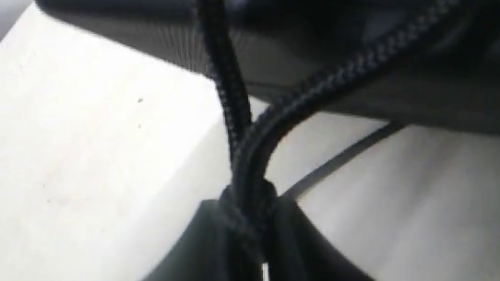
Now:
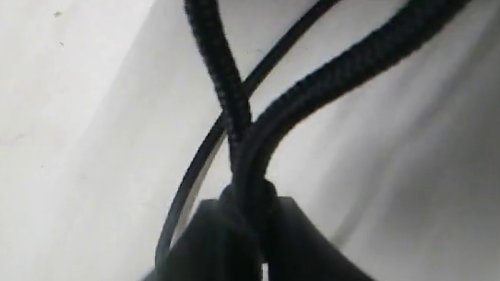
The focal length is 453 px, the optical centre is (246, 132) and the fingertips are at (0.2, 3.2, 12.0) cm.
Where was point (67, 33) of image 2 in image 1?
[145, 119]
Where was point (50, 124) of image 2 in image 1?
[116, 194]
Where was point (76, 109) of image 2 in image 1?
[142, 184]
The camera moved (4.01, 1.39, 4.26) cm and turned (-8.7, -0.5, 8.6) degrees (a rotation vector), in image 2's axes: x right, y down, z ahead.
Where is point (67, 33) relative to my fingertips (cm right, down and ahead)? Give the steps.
Match in image 1: (145, 119)
Lens distortion: small
Without the rotation = (145, 119) rotated by (8.7, 0.5, -8.6) degrees = (142, 65)
Disparity in x = 142 - 67 = 75 px
Pixels from centre = 142 - 246 = -104 px
Depth = (focal length · move right - pixels from centre · move ahead) / disparity = (453 · 4.01 - (-104) · 4.26) / 75 = (1816.53 - (-443.04)) / 75 = 2259.57 / 75 = 30.1 cm
Right of the camera = (x - centre x) · depth / focal length = (67 - 246) · 30.1 / 453 = -11.9 cm
Down from the camera = (y - centre y) · depth / focal length = (33 - 132) · 30.1 / 453 = -6.6 cm
From the fingertips = (right, down, depth) - fingertips = (-11.9, -6.6, 30.1) - (0.2, 3.2, 12.0) = (-12.1, -9.8, 18.1) cm
Would the fingertips close on that exact spot? no
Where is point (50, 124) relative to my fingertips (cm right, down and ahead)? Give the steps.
Match in image 1: (116, 194)
Lens distortion: small
Without the rotation = (116, 194) rotated by (8.7, 0.5, -8.6) degrees = (127, 143)
Disparity in x = 127 - 50 = 77 px
Pixels from centre = 127 - 246 = -119 px
Depth = (focal length · move right - pixels from centre · move ahead) / disparity = (453 · 4.01 - (-119) · 4.26) / 77 = (1816.53 - (-506.94)) / 77 = 2323.47 / 77 = 30.2 cm
Right of the camera = (x - centre x) · depth / focal length = (50 - 246) · 30.2 / 453 = -13.1 cm
Down from the camera = (y - centre y) · depth / focal length = (124 - 132) · 30.2 / 453 = -0.5 cm
From the fingertips = (right, down, depth) - fingertips = (-13.1, -0.5, 30.2) - (0.2, 3.2, 12.0) = (-13.3, -3.7, 18.2) cm
Would the fingertips close on that exact spot? no
